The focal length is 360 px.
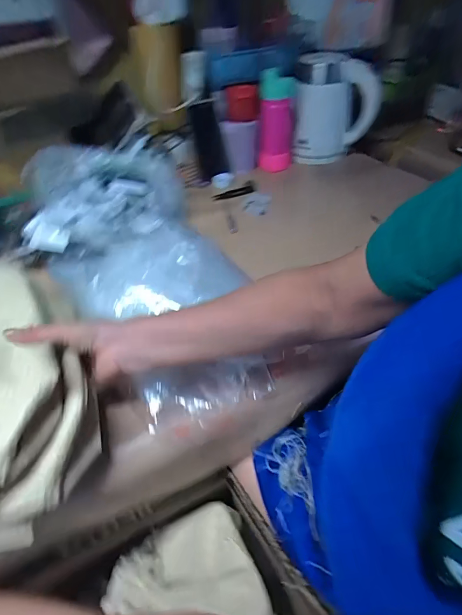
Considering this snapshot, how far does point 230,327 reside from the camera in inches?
14.51

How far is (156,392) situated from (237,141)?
0.68 meters

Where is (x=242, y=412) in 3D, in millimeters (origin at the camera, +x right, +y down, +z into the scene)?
(14, 131, 445)

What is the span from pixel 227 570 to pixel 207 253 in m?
0.50

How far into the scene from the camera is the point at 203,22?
32.58 inches

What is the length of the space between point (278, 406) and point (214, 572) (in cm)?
29.2

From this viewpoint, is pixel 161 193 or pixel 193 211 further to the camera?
pixel 193 211

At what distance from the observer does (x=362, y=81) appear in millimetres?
867

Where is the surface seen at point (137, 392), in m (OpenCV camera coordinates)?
(-0.115, 0.104, 0.438)

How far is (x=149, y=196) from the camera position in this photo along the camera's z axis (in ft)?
2.21

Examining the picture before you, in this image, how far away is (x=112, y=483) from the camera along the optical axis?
15.86 inches

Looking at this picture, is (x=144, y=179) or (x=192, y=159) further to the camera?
(x=192, y=159)

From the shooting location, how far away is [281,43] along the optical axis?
2.848 feet

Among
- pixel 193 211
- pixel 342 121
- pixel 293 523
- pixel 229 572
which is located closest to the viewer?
pixel 293 523

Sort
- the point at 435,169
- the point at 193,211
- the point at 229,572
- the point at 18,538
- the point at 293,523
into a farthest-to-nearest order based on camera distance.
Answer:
1. the point at 435,169
2. the point at 193,211
3. the point at 229,572
4. the point at 293,523
5. the point at 18,538

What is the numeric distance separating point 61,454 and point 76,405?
0.145 feet

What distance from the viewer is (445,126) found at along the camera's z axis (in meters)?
1.05

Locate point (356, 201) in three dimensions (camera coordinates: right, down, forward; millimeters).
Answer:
(292, -246, 829)

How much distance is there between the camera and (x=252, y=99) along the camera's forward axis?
837 millimetres

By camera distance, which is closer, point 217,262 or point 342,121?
point 217,262

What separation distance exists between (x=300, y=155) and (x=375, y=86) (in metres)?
0.26

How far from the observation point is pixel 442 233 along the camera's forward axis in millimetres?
246

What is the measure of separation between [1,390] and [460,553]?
361 millimetres
